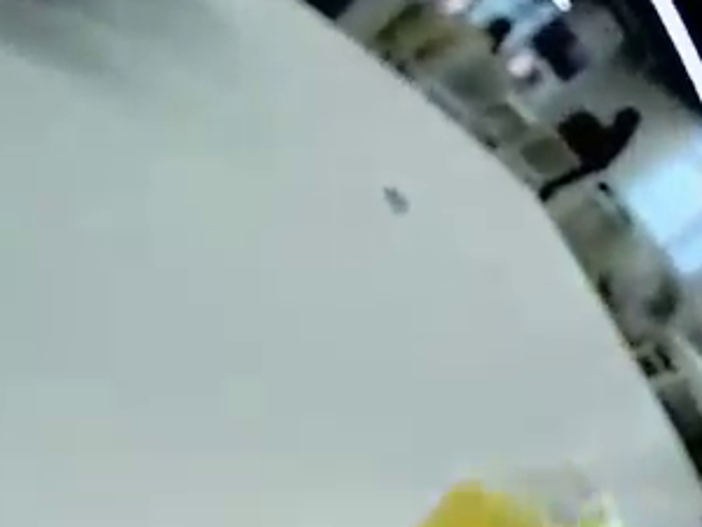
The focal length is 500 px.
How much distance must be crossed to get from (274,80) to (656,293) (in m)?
4.48

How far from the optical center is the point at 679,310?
3717mm

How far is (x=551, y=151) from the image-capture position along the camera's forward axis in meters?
2.88

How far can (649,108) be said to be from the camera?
15.348 feet

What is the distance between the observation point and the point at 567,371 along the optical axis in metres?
0.57

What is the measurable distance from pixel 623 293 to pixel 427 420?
4575mm

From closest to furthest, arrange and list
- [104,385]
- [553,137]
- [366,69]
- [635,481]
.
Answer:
[104,385] < [635,481] < [366,69] < [553,137]

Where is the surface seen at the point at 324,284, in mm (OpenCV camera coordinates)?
(-20, 15, 359)

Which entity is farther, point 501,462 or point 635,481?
point 635,481

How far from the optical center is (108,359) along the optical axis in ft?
0.68

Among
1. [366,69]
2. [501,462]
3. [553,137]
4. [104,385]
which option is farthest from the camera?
[553,137]

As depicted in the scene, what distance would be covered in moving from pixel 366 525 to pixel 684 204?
16.994 ft

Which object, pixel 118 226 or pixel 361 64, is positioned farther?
pixel 361 64

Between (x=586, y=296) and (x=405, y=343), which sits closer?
(x=405, y=343)

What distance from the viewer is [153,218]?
0.28 meters

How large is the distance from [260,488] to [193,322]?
94 millimetres

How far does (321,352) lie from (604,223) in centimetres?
458.1

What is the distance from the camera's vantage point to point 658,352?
205.4 cm

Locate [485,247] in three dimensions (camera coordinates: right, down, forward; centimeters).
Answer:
(18.9, -2.4, 67.5)

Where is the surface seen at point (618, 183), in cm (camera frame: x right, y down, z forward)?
(286.6, -94.1, 474.1)

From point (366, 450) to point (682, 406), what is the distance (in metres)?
2.25

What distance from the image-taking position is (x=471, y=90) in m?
2.54

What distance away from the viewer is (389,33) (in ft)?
10.07
